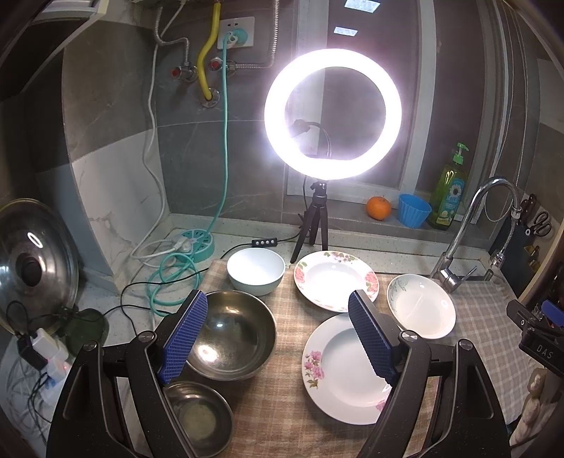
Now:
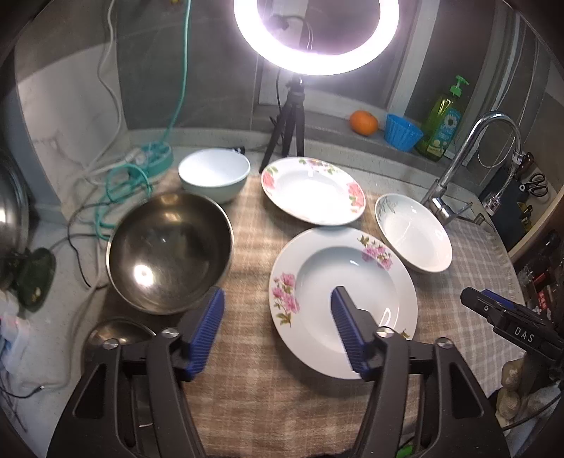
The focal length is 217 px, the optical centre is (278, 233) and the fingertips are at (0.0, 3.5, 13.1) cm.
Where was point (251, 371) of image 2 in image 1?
[286, 420]
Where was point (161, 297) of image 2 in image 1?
[217, 367]
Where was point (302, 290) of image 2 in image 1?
[327, 363]
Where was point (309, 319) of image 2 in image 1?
[332, 383]
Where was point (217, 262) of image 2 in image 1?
[264, 346]
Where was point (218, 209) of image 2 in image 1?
[263, 305]
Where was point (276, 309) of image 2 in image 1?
[306, 377]
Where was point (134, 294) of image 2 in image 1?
[197, 364]
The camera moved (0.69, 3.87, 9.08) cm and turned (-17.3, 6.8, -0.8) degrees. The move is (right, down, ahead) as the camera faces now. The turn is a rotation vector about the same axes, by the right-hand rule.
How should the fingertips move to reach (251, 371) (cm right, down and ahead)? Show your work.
Same point in image 1: (286, 420)
Lens distortion: too large to triangulate
Depth ≈ 19.7 cm
Right of the camera ≈ -2.9 cm
Down from the camera ≈ 14.8 cm
Offset = (right, down, depth) - fingertips = (-2.9, 14.8, 19.7) - (0.0, 3.5, 13.1) = (-2.9, 11.3, 6.6) cm
Between the fingers? no
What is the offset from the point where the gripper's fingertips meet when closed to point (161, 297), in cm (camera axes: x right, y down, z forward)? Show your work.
Same point in image 1: (217, 367)
Lens distortion: too large to triangulate
Depth ≈ 20.3 cm
Right of the camera ≈ -12.7 cm
Down from the camera ≈ 7.0 cm
Offset = (right, down, depth) - fingertips = (-12.7, 7.0, 20.3) - (0.0, 3.5, 13.1) = (-12.7, 3.5, 7.2) cm
Between the fingers? no
